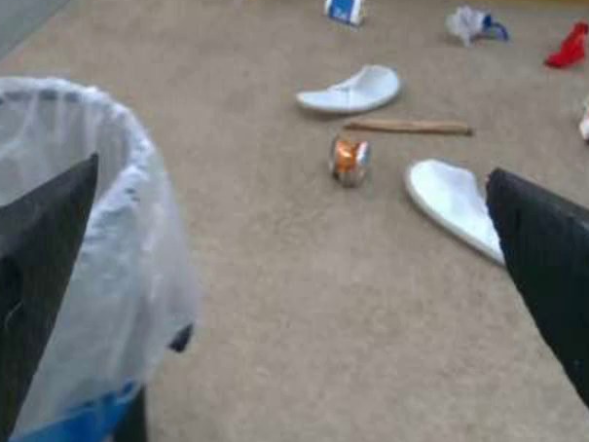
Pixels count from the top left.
Q: What depth would a depth sensor at the camera report for the spot at x=354, y=160 (cm)? Just the number.
A: 78.8
Q: Which one is more distant from the lens: the spot at x=347, y=177 or the spot at x=131, y=225?
A: spot at x=347, y=177
Q: How far does the spot at x=146, y=162 lie from the point of view of this shot (cm)? Just the number.
A: 35.0
Q: Not the pixel distance, the real one: how far is the spot at x=146, y=162 from the spot at x=319, y=157 (cm)? Just the number.
A: 55.8
Q: Find the real distance, not the image one, between the spot at x=131, y=225 and the spot at x=354, y=160. In cm, please. Just the number.
A: 51.2
Q: Please compare the spot at x=255, y=203 and the spot at x=235, y=73 and say which is nearer to the camera.
A: spot at x=255, y=203
